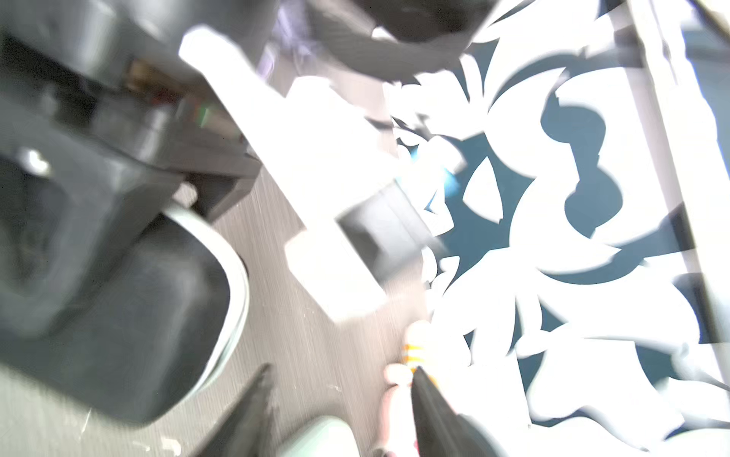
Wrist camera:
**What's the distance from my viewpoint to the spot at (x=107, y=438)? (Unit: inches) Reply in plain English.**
The depth of the spot at (x=107, y=438) is 7.7 inches.

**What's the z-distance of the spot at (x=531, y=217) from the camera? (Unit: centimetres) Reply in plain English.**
Measured from the camera, the spot at (x=531, y=217) is 47.8 centimetres away.

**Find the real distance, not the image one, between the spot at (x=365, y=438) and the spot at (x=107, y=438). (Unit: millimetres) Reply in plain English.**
The vector from the spot at (x=365, y=438) to the spot at (x=107, y=438) has a length of 285 millimetres.

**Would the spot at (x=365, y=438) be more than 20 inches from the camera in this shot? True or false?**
False

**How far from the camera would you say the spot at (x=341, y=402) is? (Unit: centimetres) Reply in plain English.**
Looking through the camera, the spot at (x=341, y=402) is about 34.0 centimetres away.

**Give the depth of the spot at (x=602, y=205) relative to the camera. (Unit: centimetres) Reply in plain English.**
In camera coordinates, the spot at (x=602, y=205) has a depth of 41.1 centimetres.

